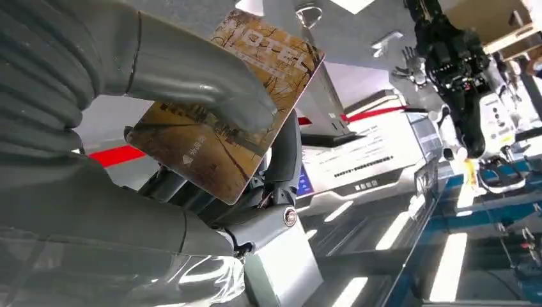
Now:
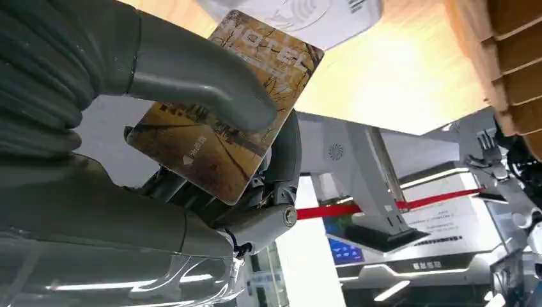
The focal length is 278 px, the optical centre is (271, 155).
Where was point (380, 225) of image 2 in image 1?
[327, 131]
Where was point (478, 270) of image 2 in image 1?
[405, 182]
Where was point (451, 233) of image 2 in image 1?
[384, 155]
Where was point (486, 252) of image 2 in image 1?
[411, 165]
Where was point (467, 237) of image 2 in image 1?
[396, 156]
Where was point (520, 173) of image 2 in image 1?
[434, 78]
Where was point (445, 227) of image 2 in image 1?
[379, 150]
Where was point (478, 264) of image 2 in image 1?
[405, 177]
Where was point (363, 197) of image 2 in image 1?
[312, 110]
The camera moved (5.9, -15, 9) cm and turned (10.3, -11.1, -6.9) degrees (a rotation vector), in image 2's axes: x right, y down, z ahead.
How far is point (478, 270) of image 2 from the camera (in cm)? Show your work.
Same point in image 1: (405, 182)
Lens distortion: small
Without the rotation = (405, 182) rotated by (-10.3, 11.1, 6.9) degrees = (479, 264)
Disparity in y = 264 - 270 = -6 px, too small to triangulate
Depth ≈ 614.2 cm
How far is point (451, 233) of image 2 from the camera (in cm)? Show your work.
Same point in image 1: (384, 155)
Lens distortion: small
Without the rotation = (384, 155) rotated by (-10.3, 11.1, 6.9) degrees = (452, 227)
Disparity in y = 227 - 233 = -6 px, too small to triangulate
Depth ≈ 656.3 cm
